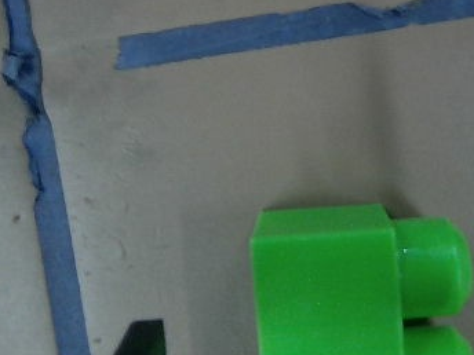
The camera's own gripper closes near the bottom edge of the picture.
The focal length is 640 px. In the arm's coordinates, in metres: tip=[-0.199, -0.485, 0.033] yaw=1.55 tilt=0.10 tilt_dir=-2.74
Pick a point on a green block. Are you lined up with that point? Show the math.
Green block: at (342, 273)
Spot straight below the gripper: (348, 330)
Offset right in the image ≈ -0.001 m
Offset up in the image ≈ 0.015 m
Image right, in the arm's axes = (cos(yaw), sin(yaw)) = (cos(1.55), sin(1.55)) = (0.021, 1.000)
Image up, in the arm's axes = (-sin(yaw), cos(yaw)) = (-1.000, 0.021)
Move = offset right * image right + offset up * image up = -0.001 * (0.021, 1.000) + 0.015 * (-1.000, 0.021) = (-0.015, -0.001) m
Target = tip + move = (-0.199, -0.485) + (-0.015, -0.001) = (-0.214, -0.486) m
Distance to move = sqrt((-0.015)^2 + (-0.001)^2) = 0.015 m
Lined up (within 0.02 m)? 0.015 < 0.02, so yes
